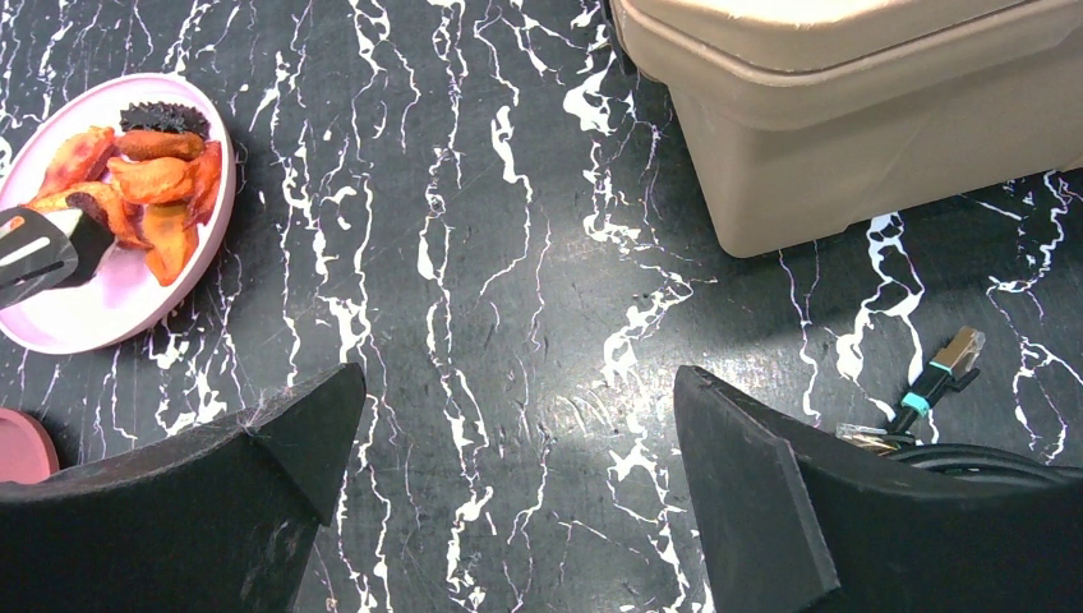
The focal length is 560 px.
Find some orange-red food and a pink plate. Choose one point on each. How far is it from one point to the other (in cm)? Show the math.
Orange-red food: pixel (141, 143), depth: about 35.9 cm
Pink plate: pixel (73, 319), depth: about 36.6 cm
Gap across the image: about 12.6 cm
Depth gap = 36.6 - 35.9 = 0.7 cm
Total distance = sqrt(gap across the image^2 + depth gap^2) = sqrt(12.6^2 + 0.7^2) = 12.6 cm
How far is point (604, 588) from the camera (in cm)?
25.4
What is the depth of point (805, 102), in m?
0.12
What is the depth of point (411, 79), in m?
0.36
